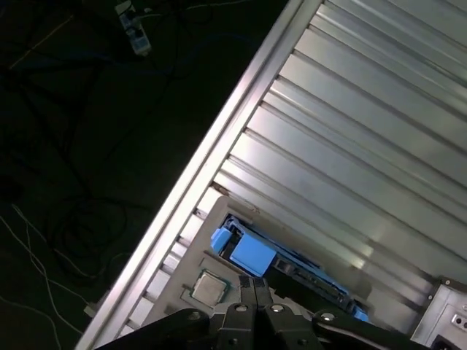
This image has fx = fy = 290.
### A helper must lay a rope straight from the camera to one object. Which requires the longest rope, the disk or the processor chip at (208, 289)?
The processor chip.

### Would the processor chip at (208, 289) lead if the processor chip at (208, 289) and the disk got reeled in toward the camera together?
No.

